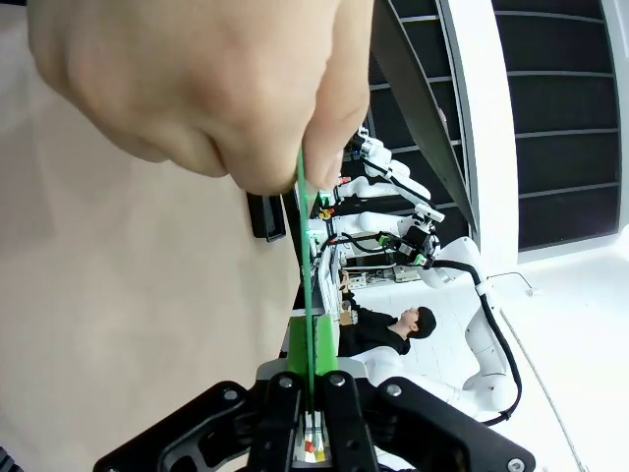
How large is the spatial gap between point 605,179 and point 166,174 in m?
5.662

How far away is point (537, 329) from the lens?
3.257 metres

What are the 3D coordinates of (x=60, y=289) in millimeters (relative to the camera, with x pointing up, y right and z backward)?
(-35, -185, -212)

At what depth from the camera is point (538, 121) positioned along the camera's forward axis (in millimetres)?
3796

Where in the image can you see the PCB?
(308, 285)

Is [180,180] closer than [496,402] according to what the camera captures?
Yes

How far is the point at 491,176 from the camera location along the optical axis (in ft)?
13.755

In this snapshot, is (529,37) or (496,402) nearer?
(496,402)

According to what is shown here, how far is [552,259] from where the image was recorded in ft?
14.569

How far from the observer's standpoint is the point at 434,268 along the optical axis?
3.079 feet

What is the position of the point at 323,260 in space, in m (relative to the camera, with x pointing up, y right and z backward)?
(-0.117, 0.060, -2.217)

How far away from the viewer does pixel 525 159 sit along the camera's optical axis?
4.026m

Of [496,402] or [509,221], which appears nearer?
[496,402]

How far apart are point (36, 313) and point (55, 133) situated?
13.8 cm

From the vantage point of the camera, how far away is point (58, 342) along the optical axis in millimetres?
200

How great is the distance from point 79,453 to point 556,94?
5.182 meters

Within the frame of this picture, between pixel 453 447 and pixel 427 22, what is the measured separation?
4758 millimetres

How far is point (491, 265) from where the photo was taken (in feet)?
15.358
